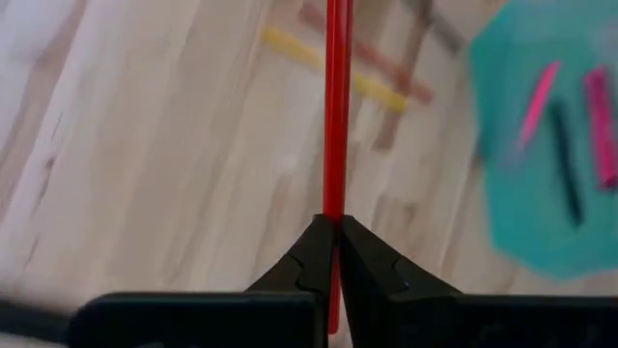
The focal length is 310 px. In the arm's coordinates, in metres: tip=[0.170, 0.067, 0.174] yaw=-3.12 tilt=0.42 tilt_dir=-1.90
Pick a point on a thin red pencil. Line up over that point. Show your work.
Thin red pencil: pixel (335, 81)
Where the gripper would land: (292, 205)
Error right in the image ≈ -0.005 m, after correcting for the viewing angle (in raw pixels, the point is right of the landing spot)
Error up in the image ≈ 0.046 m
Image right, in the arm's axes = (cos(yaw), sin(yaw)) = (cos(-3.12), sin(-3.12)) = (-1.000, -0.022)
Image up, in the arm's axes = (-sin(yaw), cos(yaw)) = (0.022, -1.000)
Move = error right · image right + error up · image up = -0.005 · (-1.000, -0.022) + 0.046 · (0.022, -1.000) = (0.006, -0.046) m
New position = tip + move = (0.170, 0.067) + (0.006, -0.046) = (0.176, 0.021) m
Length of the move = √(0.006² + (-0.046)²) = 0.046 m
Lined up before the move (within 0.02 m)? 0.046 ≥ 0.02, so no
